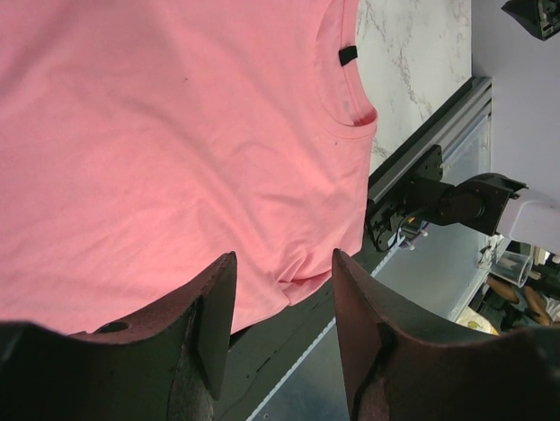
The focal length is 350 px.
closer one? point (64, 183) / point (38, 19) point (38, 19)
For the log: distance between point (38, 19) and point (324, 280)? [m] 0.359 meters
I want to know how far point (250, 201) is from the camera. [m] 0.347 meters
